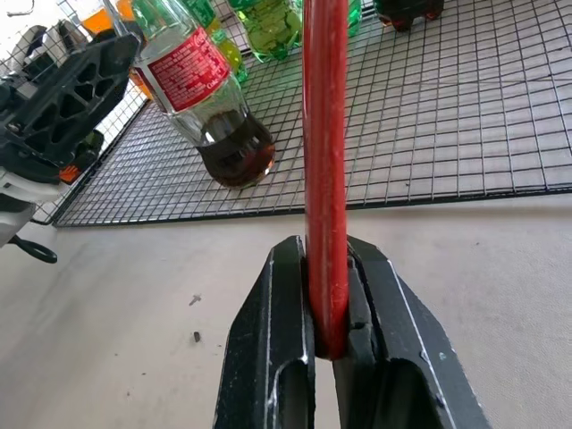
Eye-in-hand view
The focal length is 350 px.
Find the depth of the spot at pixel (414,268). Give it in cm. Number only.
17.7
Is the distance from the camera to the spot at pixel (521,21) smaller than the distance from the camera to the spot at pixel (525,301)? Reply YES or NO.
NO
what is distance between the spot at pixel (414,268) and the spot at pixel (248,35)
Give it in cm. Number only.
30.2
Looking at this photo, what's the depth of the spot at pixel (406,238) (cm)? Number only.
19.0
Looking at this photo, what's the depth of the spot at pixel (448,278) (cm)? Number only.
16.7
